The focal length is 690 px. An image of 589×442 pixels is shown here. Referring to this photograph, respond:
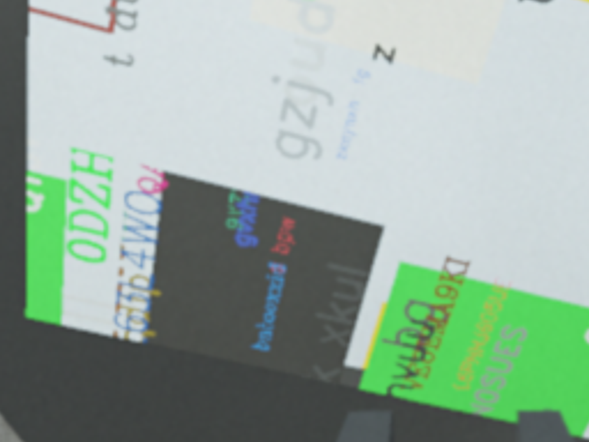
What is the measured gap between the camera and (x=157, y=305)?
0.765 ft

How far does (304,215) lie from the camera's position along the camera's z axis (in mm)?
206

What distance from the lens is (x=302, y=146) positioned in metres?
0.195

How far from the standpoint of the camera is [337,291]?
21.8 cm

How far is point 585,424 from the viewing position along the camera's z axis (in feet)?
0.747

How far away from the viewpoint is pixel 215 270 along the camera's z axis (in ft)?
0.729

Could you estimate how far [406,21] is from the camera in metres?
0.172
